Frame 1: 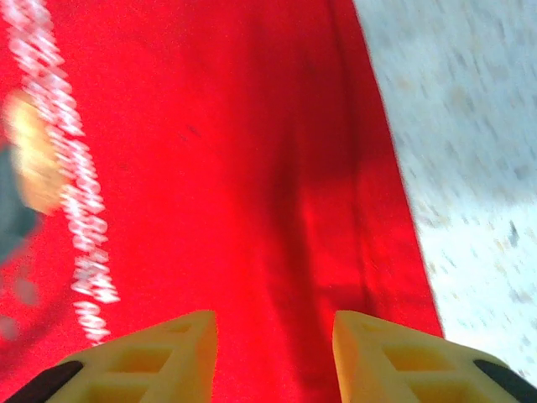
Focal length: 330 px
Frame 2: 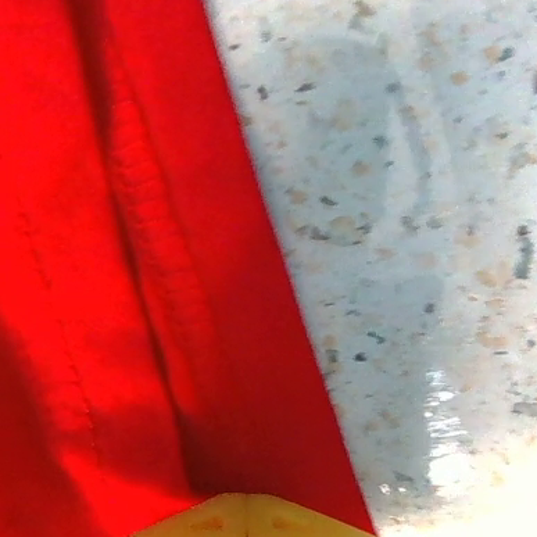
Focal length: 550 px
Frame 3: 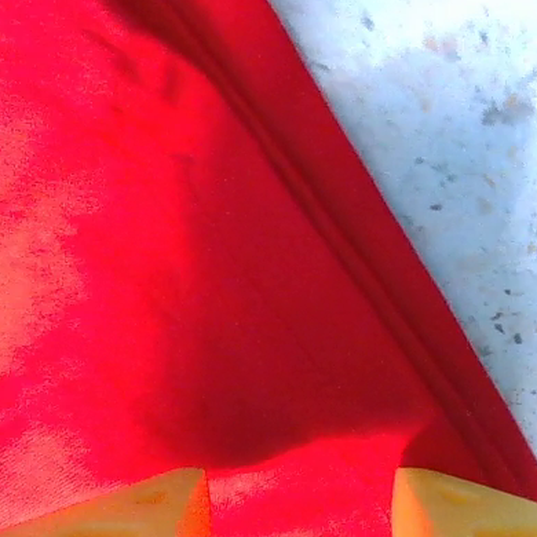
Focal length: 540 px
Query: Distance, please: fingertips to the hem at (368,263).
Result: 41 mm
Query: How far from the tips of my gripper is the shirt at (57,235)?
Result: 64 mm
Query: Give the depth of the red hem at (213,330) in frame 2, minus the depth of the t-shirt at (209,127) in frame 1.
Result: -62 mm
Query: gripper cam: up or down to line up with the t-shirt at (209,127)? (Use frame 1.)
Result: Up
